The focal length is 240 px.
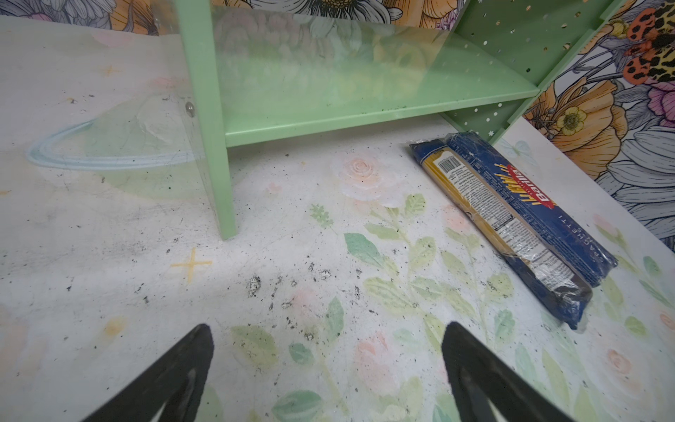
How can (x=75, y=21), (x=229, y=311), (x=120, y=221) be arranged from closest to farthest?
(x=229, y=311)
(x=120, y=221)
(x=75, y=21)

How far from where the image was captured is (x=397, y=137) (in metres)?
0.43

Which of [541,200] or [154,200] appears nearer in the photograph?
[154,200]

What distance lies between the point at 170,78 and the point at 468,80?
1.424 ft

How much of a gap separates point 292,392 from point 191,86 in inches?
8.06

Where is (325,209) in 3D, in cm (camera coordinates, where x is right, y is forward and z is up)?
(-0.6, 29.3, -0.7)

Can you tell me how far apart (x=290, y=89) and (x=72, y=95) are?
1.031 ft

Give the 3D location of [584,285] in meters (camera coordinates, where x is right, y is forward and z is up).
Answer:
(0.298, 0.277, -0.089)

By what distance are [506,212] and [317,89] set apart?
0.29m

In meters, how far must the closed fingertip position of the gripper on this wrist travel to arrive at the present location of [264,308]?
0.14

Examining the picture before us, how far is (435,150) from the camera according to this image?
1.213ft

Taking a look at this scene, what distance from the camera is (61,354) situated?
0.536 ft

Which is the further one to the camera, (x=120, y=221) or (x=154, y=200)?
(x=154, y=200)

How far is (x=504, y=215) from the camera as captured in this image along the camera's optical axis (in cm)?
31.8

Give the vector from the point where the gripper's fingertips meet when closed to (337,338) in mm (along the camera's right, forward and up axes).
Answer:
(8, 118, -62)

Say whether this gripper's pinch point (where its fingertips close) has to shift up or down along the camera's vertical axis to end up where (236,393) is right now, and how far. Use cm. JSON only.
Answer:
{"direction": "down", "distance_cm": 8.0}

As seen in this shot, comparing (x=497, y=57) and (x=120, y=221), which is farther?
(x=497, y=57)

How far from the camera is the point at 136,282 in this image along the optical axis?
0.20 metres

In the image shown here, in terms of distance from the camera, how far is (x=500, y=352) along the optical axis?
24.2 centimetres

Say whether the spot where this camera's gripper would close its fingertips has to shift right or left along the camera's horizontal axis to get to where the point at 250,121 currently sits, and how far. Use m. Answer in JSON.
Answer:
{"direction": "left", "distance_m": 0.051}

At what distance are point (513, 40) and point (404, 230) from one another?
1.205 ft

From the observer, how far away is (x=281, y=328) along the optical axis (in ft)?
0.68

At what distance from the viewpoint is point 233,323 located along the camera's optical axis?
0.20 m

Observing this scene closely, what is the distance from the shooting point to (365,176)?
34.6cm

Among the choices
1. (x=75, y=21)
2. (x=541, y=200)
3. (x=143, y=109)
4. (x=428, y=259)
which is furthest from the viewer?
(x=75, y=21)

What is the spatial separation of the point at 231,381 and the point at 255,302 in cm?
5.5

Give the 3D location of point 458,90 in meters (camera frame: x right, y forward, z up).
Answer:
(0.154, 0.284, 0.126)
